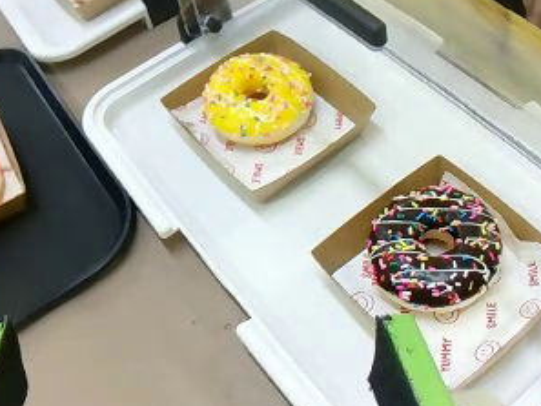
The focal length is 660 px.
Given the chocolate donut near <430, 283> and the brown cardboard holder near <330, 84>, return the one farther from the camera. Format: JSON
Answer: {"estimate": "brown cardboard holder"}
